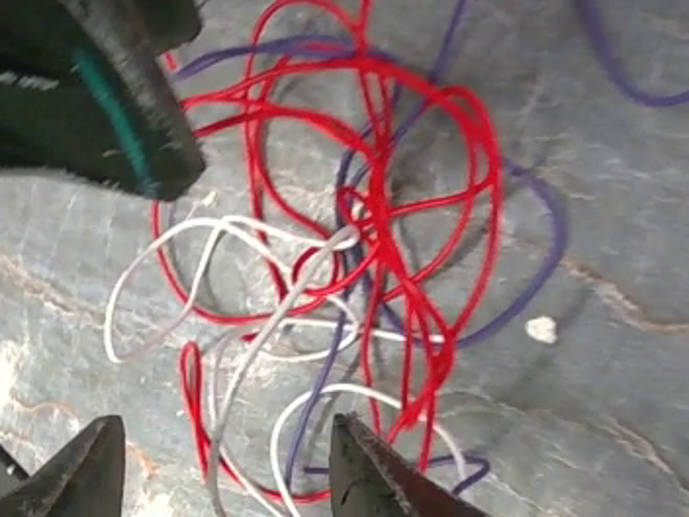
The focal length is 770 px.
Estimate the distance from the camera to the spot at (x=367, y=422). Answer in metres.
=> Approx. 0.210 meters
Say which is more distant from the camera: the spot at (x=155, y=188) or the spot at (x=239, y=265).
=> The spot at (x=239, y=265)
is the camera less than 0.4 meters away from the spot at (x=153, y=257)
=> Yes
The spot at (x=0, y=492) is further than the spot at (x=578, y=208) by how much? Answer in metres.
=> Approx. 0.072 meters
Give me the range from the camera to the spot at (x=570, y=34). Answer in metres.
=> Approx. 0.187 meters
